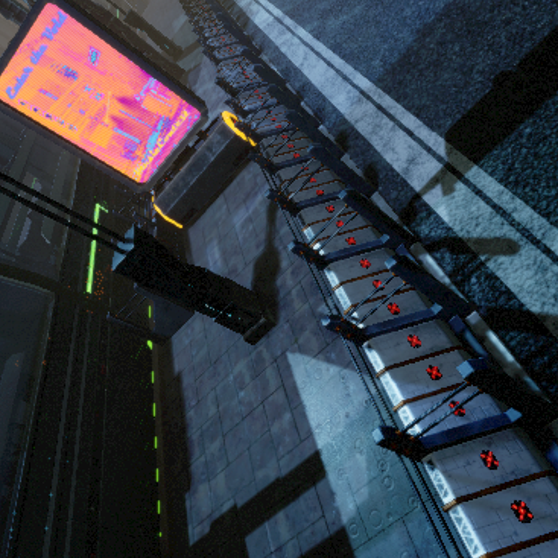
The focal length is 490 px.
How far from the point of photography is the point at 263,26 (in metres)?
13.0

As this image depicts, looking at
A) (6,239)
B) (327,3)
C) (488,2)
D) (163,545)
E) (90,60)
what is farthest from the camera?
(6,239)

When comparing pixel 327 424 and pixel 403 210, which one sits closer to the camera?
pixel 327 424

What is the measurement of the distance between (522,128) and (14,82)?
14.0 meters

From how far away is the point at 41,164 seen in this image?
14937mm

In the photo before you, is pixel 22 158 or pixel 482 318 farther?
pixel 22 158

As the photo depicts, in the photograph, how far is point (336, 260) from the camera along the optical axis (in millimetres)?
5903

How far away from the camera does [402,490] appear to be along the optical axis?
16.5 feet

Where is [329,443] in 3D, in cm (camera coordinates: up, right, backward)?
(-180, 54, -584)

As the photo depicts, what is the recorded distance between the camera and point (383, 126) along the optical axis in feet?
24.3

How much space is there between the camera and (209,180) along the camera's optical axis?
10.1m

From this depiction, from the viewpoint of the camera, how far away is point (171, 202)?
33.7 feet

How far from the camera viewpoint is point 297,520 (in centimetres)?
574

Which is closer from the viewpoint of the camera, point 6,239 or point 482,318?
point 482,318

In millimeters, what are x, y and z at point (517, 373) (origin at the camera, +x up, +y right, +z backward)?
(-795, 2093, -4648)

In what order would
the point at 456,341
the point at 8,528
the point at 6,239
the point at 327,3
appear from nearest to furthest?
the point at 456,341
the point at 8,528
the point at 327,3
the point at 6,239

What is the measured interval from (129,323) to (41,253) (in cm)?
459

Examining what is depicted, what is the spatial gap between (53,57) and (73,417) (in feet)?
51.2

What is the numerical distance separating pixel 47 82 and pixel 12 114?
7.69 meters

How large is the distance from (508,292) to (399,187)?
222cm

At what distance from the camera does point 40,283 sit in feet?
28.3

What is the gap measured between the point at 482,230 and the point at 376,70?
409 centimetres

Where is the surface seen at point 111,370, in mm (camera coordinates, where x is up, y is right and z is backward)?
(-1515, -2886, -8388)
